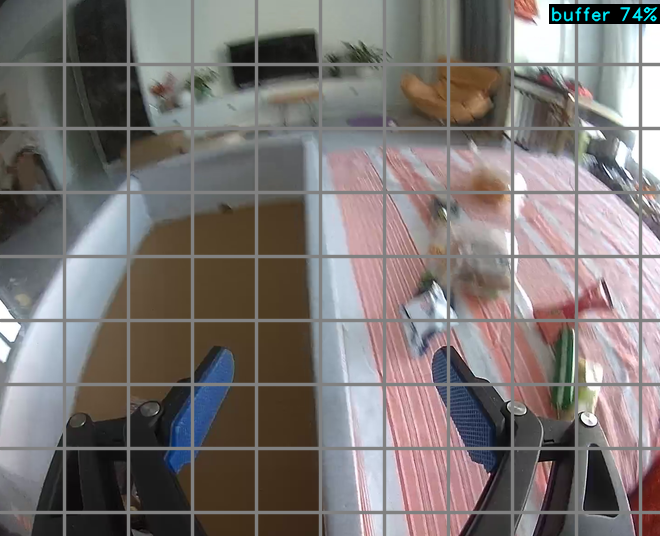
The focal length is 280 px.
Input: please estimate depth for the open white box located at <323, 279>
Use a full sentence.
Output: Seen from the camera, the open white box located at <323, 279> lies at a depth of 18.4 cm.
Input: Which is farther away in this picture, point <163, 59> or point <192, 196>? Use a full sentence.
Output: In this photo, of point <163, 59> and point <192, 196>, the more distant one is point <163, 59>.
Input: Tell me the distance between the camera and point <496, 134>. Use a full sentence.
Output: The estimated depth of point <496, 134> from the camera is 210.5 cm.
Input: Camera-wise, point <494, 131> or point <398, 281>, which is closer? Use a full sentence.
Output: Looking at point <494, 131> and point <398, 281>, the camera sits closer to point <398, 281>.
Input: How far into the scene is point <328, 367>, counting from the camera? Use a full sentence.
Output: The camera depth at point <328, 367> is 14.0 cm.
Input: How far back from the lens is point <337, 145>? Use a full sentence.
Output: The depth of point <337, 145> is 193.5 cm.
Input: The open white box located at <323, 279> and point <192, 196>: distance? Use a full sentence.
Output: A string stretched from the open white box located at <323, 279> to point <192, 196> would measure 33.1 cm.
